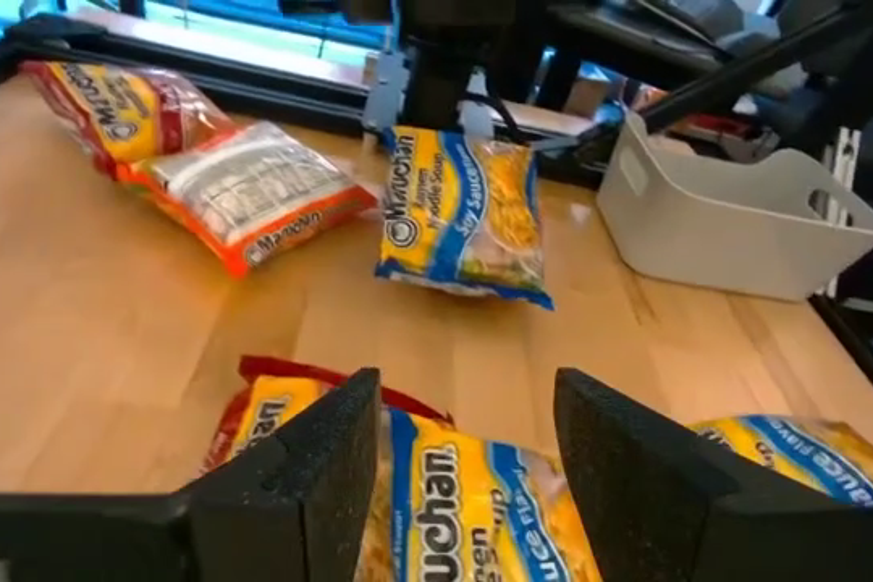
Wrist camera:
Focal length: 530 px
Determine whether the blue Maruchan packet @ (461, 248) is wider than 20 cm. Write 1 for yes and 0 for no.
0

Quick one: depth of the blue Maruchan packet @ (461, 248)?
12.7 in.

